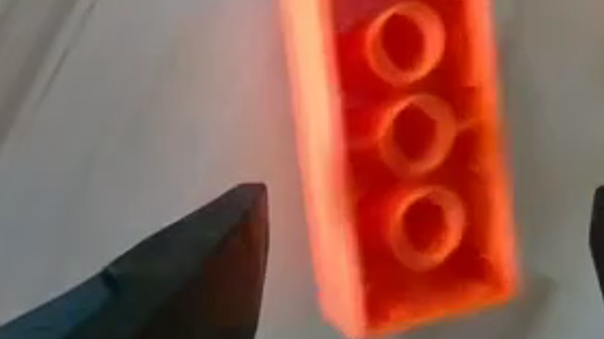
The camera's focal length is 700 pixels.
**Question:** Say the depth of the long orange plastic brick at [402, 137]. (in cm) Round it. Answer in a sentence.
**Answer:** From where the picture was taken, the long orange plastic brick at [402, 137] is about 11 cm away.

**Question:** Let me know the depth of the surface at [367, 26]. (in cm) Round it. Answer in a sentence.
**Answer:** Seen from the camera, the surface at [367, 26] lies at a depth of 11 cm.

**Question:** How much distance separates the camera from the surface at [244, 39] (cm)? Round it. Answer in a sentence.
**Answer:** The z-distance from the camera to the surface at [244, 39] is 13 cm.

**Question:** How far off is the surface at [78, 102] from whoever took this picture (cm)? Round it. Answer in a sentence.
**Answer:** The camera is separated from the surface at [78, 102] by 12 cm.

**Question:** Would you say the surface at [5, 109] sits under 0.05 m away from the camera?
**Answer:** no

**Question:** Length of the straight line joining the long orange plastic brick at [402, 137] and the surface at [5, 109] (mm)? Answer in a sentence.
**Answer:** The surface at [5, 109] lies at a distance from the long orange plastic brick at [402, 137] of about 64 mm.

